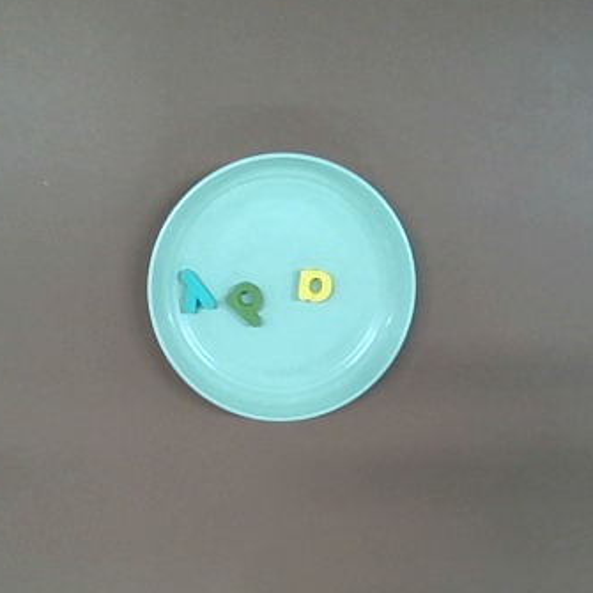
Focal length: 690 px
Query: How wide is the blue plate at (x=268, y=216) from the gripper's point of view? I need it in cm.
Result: 19.8 cm
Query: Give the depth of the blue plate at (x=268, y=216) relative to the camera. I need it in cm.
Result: 51.2 cm
